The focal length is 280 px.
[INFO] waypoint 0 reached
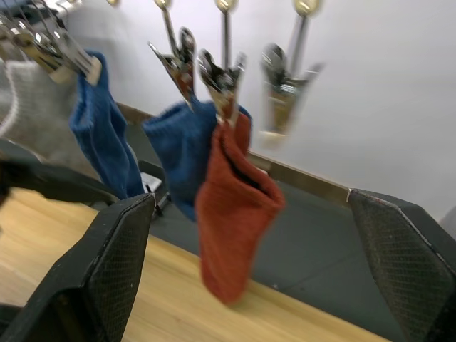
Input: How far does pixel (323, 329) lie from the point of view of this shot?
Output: about 29.5 centimeters
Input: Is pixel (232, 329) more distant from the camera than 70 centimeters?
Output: no
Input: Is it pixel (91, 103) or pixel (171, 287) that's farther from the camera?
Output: pixel (171, 287)
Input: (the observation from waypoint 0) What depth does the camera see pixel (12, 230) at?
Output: about 38.0 centimeters
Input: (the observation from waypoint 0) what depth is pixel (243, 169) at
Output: about 20.2 centimeters
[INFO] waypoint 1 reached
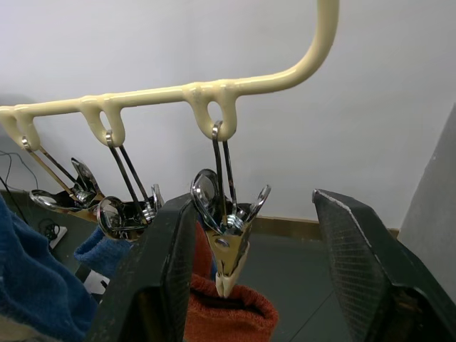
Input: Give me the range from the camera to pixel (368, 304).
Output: about 6.7 centimeters
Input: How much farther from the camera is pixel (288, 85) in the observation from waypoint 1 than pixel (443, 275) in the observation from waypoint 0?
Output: 7.5 centimeters
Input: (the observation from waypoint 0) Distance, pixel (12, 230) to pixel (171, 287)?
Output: about 24.5 centimeters
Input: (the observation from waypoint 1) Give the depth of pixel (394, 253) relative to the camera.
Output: about 6.6 centimeters
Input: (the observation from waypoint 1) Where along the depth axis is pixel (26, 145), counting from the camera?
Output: about 19.3 centimeters
